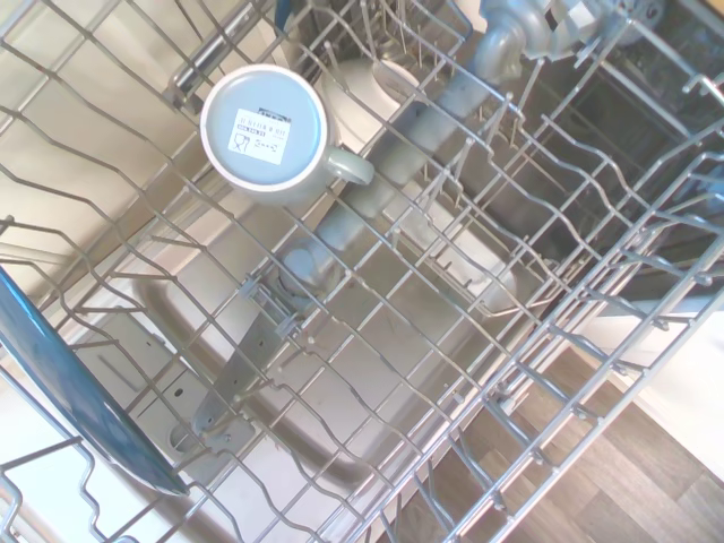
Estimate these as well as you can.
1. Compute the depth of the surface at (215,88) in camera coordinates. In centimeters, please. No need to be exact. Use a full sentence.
In this image, the depth of the surface at (215,88) is roughly 40 centimeters.
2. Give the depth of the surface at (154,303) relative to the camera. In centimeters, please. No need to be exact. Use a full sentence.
Measured from the camera, the surface at (154,303) is 76 centimeters away.
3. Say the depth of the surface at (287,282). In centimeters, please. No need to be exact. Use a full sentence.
The distance from the camera to the surface at (287,282) is 49 centimeters.
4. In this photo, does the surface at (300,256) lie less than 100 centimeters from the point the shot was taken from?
Yes.
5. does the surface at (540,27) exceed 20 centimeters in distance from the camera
Yes.
